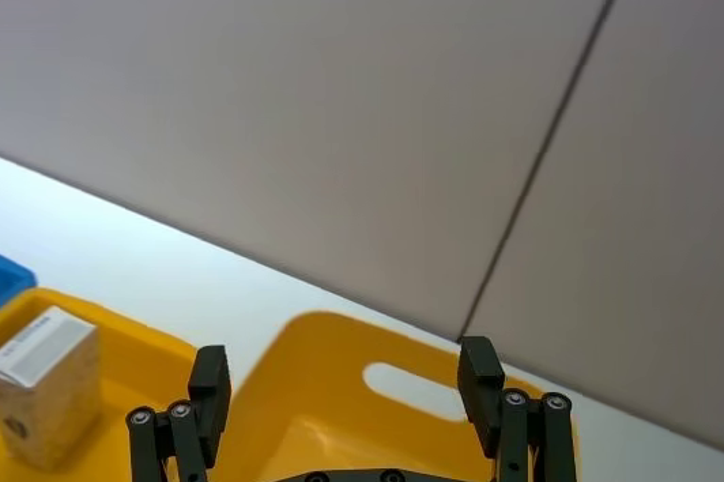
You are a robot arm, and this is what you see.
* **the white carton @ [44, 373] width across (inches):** 3.5
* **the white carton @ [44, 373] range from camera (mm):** 314
